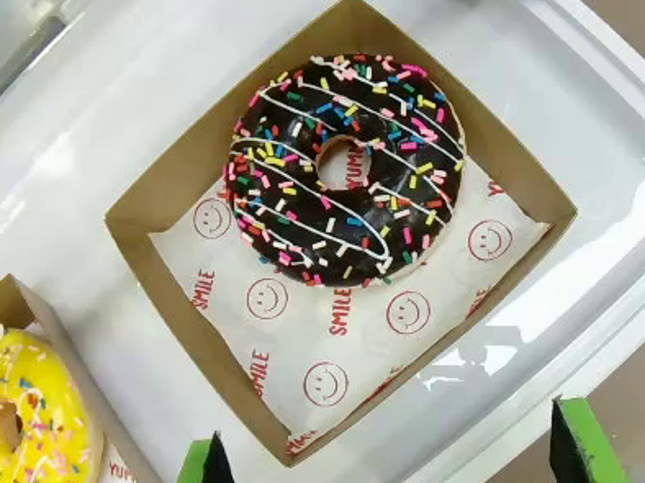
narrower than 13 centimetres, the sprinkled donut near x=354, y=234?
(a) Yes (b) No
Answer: a
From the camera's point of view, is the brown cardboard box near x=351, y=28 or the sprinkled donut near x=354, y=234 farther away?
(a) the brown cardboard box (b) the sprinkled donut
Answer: a
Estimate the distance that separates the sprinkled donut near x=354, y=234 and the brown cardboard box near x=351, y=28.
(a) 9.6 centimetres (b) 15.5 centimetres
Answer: a
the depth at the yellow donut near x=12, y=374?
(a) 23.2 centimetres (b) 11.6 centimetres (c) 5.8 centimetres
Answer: a
